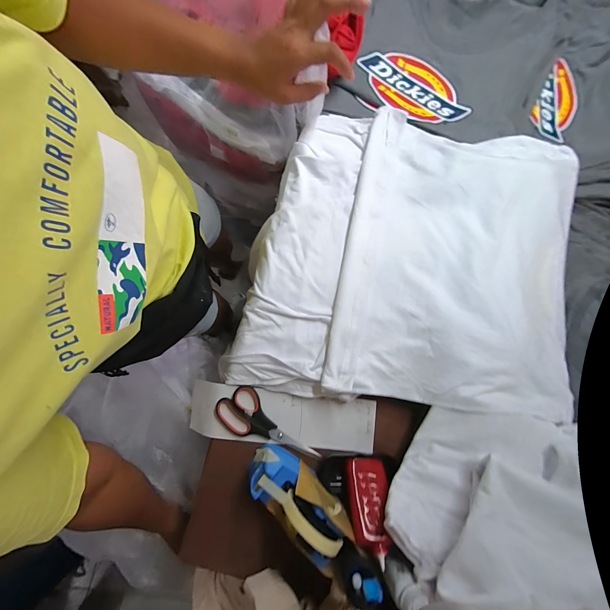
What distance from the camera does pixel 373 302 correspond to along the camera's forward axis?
435 mm

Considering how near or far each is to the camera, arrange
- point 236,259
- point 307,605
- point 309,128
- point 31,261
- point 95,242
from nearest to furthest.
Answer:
point 31,261, point 95,242, point 307,605, point 309,128, point 236,259

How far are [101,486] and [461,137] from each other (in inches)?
30.48

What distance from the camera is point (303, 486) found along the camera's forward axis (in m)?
0.364

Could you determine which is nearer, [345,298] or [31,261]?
[31,261]

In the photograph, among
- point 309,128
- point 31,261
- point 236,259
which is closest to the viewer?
point 31,261

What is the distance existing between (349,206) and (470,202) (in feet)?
0.642

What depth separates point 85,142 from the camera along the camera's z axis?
180 millimetres

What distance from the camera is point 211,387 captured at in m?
0.438

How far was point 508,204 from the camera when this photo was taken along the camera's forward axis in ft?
1.434

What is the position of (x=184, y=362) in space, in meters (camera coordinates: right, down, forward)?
(-0.345, 0.166, 0.778)

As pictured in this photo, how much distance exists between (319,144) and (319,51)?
0.201 metres

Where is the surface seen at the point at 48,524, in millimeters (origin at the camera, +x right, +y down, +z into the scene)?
(-233, 199, 246)

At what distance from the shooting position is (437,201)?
0.455 m

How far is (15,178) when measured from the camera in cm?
15.2

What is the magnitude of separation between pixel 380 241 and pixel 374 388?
0.236 meters

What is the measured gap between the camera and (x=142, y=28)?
11.05 inches

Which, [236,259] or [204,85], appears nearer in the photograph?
[204,85]

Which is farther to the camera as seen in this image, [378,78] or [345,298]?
[378,78]

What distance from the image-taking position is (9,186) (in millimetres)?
150

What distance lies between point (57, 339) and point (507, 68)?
854mm

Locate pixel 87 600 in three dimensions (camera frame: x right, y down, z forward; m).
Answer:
(-0.755, 1.024, 0.940)

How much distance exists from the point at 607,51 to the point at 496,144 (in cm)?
38.6
